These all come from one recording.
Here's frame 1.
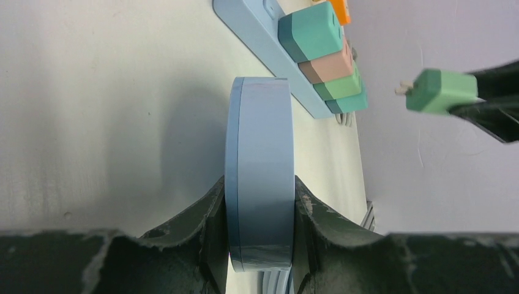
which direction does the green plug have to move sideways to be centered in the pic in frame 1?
left
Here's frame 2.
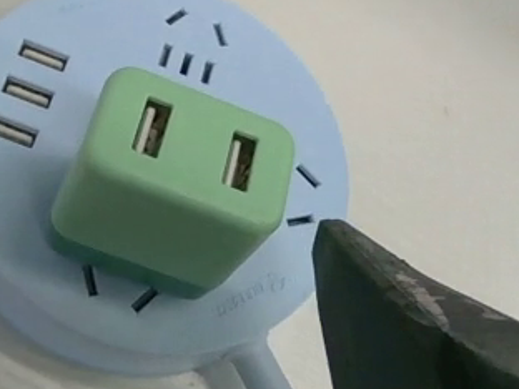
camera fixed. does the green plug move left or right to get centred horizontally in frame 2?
right
